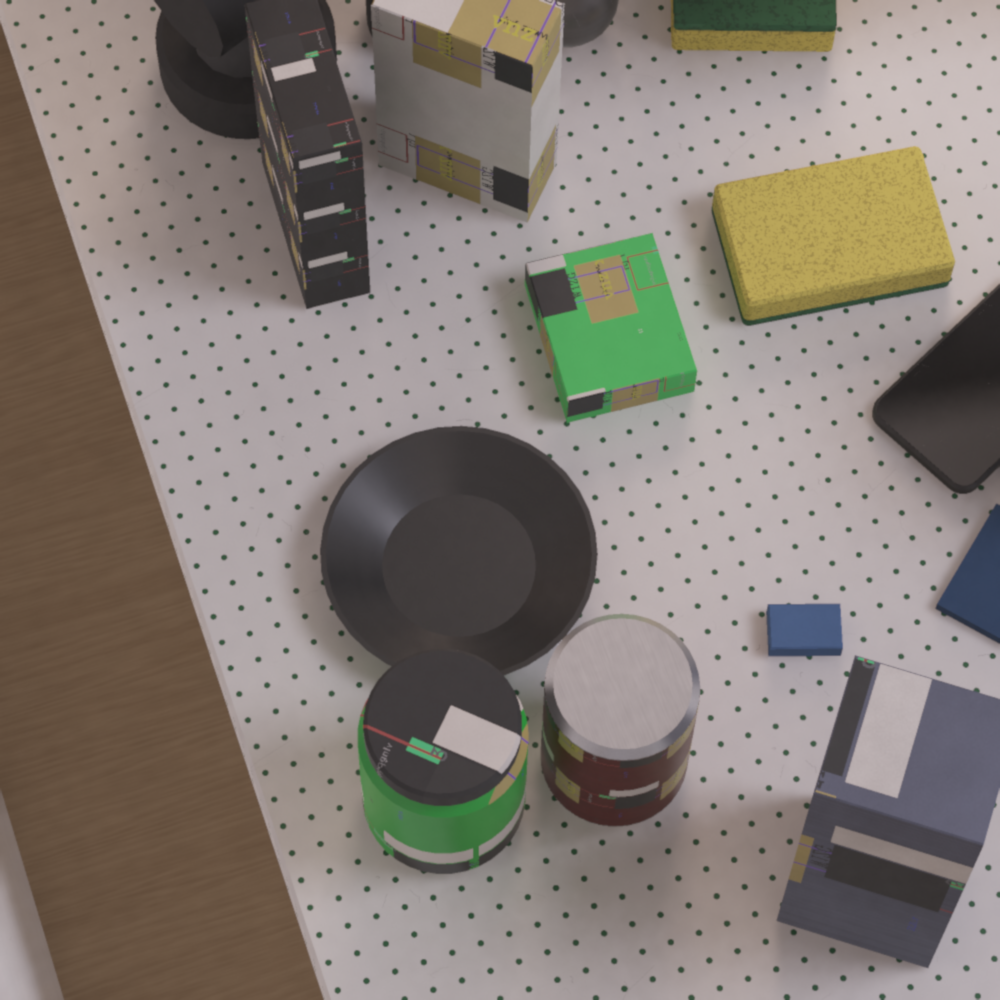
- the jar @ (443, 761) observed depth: 1.63 metres
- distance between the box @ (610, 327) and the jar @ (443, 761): 0.30 metres
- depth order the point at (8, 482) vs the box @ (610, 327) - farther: the point at (8, 482)
